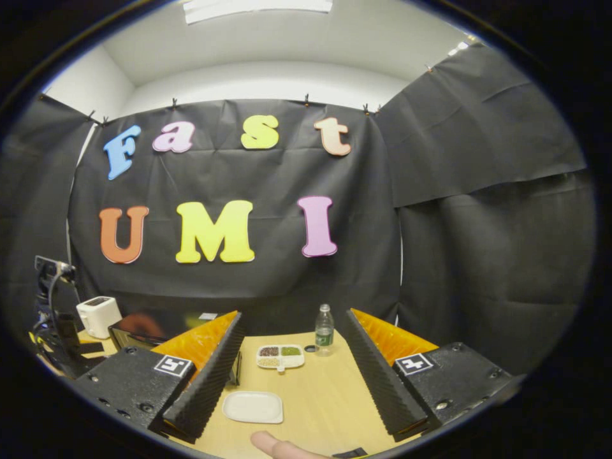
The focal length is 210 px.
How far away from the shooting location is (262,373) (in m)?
0.474

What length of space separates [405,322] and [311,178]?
3.089 ft

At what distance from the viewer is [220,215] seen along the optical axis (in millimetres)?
849

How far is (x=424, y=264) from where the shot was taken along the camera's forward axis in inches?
31.00

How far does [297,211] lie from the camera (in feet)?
3.031

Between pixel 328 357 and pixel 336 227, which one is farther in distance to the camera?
pixel 336 227

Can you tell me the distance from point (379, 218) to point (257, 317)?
78.6 centimetres

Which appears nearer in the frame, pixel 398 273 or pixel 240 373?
pixel 240 373

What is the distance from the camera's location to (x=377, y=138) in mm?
1058

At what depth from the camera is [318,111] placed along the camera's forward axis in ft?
3.403

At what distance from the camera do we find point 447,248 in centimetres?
66.9

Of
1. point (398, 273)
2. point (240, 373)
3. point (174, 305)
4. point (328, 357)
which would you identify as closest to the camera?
point (240, 373)

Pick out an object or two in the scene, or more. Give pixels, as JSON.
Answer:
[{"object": "ceiling light", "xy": [258, 6]}]

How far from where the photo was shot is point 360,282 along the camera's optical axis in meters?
0.929

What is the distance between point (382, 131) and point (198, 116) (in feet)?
3.537

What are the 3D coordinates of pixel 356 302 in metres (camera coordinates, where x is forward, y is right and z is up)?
(0.907, 0.247, -0.395)

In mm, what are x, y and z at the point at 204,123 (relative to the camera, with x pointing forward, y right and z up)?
(875, -539, 665)

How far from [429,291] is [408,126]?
2.914 feet
